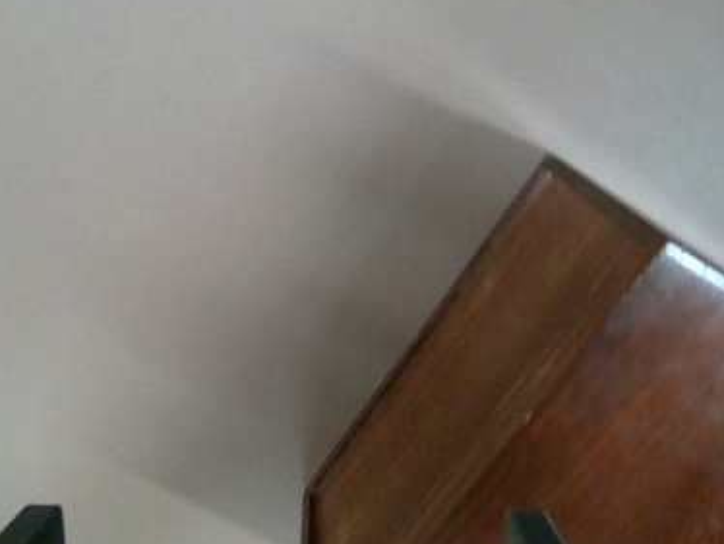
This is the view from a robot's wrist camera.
Input: Estimate the camera's range to pixel [541, 64].
(a) 0.536 m (b) 0.368 m
Output: a
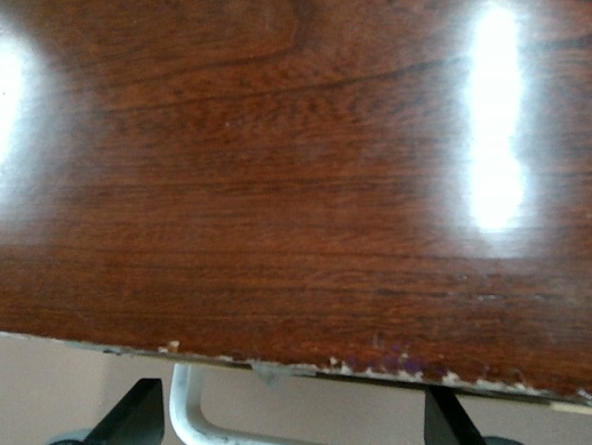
Input: Estimate the camera's range to pixel [301, 324].
(a) 0.040 m (b) 0.080 m (c) 0.113 m (d) 0.057 m
Output: c
